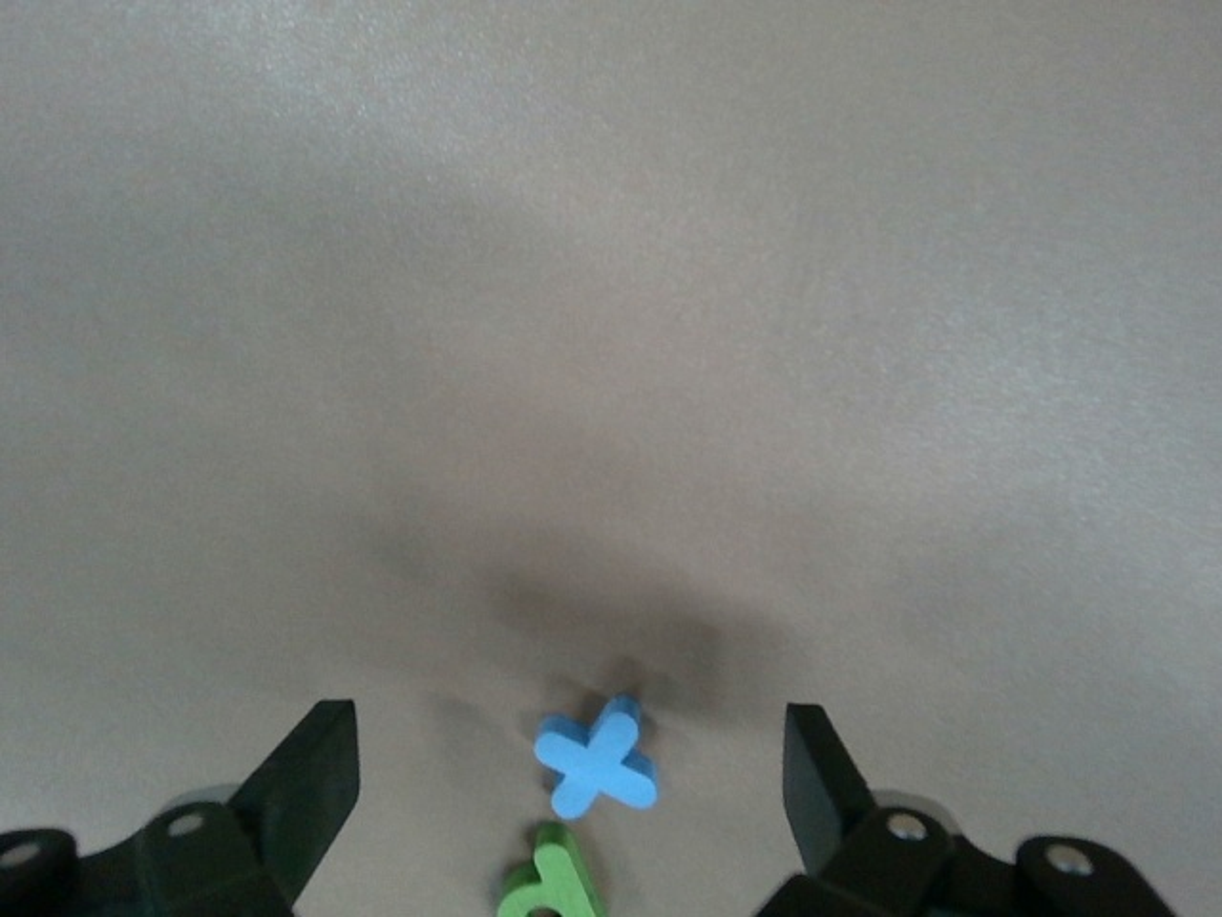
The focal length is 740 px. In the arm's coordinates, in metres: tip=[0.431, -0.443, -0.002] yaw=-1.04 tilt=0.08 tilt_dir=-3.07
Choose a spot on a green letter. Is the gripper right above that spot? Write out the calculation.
Green letter: pixel (554, 883)
Going straight down, the gripper lands at: (570, 746)
Gap right in the image ≈ -0.005 m
Gap up in the image ≈ -0.036 m
Image right, in the arm's axes = (cos(yaw), sin(yaw)) = (cos(-1.04), sin(-1.04)) = (0.506, -0.862)
Image up, in the arm's axes = (-sin(yaw), cos(yaw)) = (0.862, 0.506)
Move = gap right × image right + gap up × image up = -0.005 × (0.506, -0.862) + (-0.036) × (0.862, 0.506) = (-0.034, -0.014) m
Target = tip + move = (0.431, -0.443) + (-0.034, -0.014) = (0.397, -0.457) m
Distance to move = √((-0.034)² + (-0.014)²) = 0.037 m
Lined up (within 0.02 m)? 0.037 ≥ 0.02, so no
